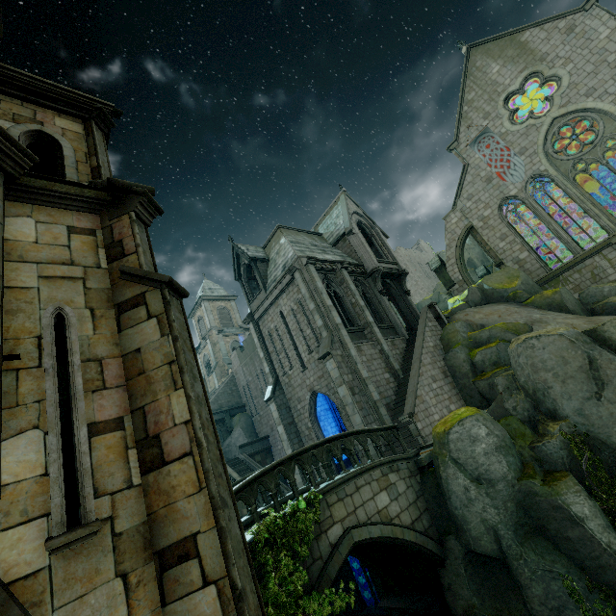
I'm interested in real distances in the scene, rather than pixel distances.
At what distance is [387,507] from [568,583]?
191 inches

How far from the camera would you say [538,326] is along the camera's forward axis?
1709cm

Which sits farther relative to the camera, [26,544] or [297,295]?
[297,295]

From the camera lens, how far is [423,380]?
16.2 meters

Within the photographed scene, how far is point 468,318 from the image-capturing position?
2052cm

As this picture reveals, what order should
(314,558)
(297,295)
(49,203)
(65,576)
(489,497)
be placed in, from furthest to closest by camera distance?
(297,295)
(489,497)
(314,558)
(49,203)
(65,576)

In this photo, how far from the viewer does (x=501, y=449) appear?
10.2 meters

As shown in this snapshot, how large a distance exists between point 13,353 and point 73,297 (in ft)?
3.75

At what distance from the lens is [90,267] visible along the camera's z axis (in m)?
5.38

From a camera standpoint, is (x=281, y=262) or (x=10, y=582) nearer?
(x=10, y=582)

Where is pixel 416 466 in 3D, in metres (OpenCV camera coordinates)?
(4.12, 6.03, 11.73)

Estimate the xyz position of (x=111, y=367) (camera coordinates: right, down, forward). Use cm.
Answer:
(-299, 90, 467)

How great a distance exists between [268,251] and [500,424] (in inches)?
811

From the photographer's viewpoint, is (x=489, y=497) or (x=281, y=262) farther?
(x=281, y=262)

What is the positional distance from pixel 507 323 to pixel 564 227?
40462 millimetres

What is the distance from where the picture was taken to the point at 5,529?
10.6ft

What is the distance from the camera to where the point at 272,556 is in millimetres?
7059

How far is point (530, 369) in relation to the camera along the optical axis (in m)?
11.2

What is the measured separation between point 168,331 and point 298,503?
19.2 ft

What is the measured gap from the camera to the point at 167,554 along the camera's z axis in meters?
3.74

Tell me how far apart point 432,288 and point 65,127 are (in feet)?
184

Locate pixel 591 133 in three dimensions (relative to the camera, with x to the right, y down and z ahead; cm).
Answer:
(3135, -1932, 3406)

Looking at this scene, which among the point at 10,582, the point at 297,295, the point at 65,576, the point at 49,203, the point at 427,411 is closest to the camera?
the point at 10,582
